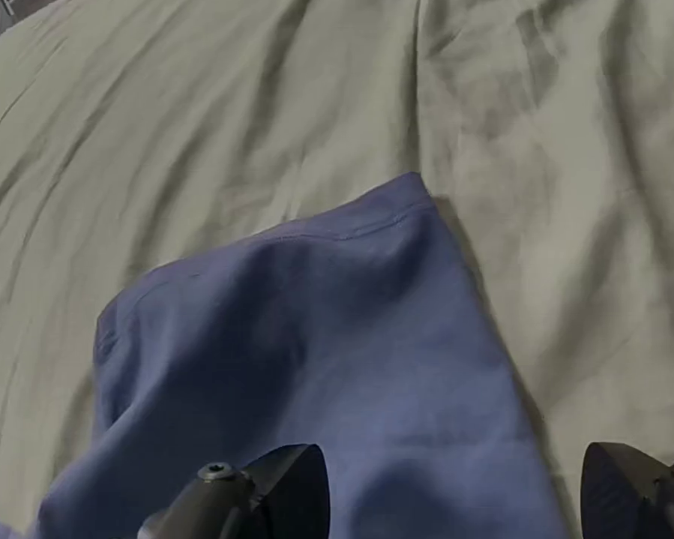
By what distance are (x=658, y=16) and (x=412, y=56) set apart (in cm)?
21.0

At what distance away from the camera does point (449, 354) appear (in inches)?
5.65

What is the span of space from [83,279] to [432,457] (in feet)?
0.667

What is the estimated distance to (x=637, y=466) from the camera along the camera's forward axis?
0.075 meters

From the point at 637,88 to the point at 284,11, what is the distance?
28.3 centimetres

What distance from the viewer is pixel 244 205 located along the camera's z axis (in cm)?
21.1

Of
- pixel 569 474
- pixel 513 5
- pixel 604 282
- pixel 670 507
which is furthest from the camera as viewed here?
pixel 513 5

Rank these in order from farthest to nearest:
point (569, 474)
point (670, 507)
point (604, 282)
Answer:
1. point (604, 282)
2. point (569, 474)
3. point (670, 507)

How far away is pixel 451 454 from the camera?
0.128 metres

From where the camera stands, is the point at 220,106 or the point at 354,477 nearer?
the point at 354,477

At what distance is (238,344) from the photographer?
6.29 inches

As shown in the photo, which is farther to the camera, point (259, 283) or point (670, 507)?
point (259, 283)

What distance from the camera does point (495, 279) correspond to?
15.7 centimetres

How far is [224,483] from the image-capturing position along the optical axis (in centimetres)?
8.1

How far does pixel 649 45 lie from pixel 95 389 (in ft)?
1.265

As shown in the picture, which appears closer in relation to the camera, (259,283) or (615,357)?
(615,357)

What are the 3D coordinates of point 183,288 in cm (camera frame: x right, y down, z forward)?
(-6.6, 0.8, 17.6)

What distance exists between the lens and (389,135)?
21.2 centimetres

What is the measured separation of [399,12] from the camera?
0.281 meters

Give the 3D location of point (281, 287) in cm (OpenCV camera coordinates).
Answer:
(-2.2, 0.7, 16.5)

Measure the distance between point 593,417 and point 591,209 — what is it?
9.1cm

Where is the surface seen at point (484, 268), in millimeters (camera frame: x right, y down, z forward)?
(58, -1, 161)

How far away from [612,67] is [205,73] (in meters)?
0.284
